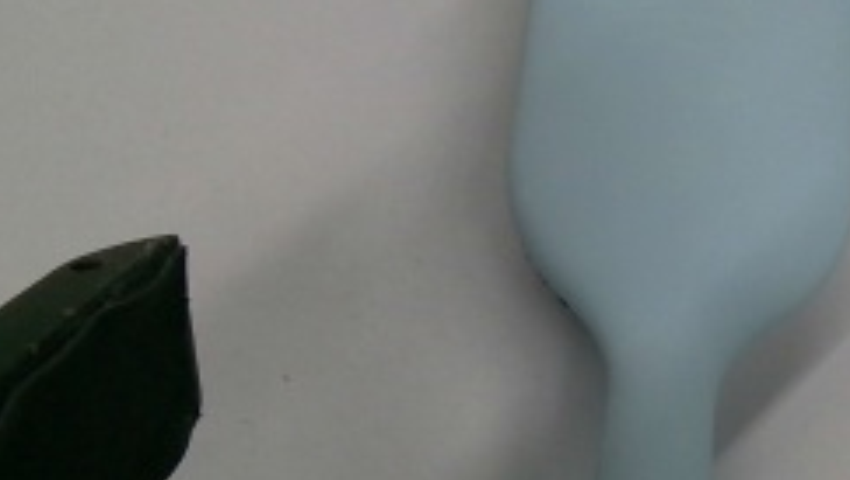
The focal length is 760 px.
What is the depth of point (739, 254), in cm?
14.6
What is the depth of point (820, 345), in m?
0.18
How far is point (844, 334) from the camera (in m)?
0.18
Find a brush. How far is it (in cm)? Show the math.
Position in the image: (690, 159)
Endpoints: (533, 258), (834, 267)
Apparent size = √((834 - 533)² + (267 - 258)²) = 301 px
Real size ≈ 5.9 cm
Distance from the camera = focal length × real size / apparent size = 760 × 5.9 / 301 = 14.9 cm
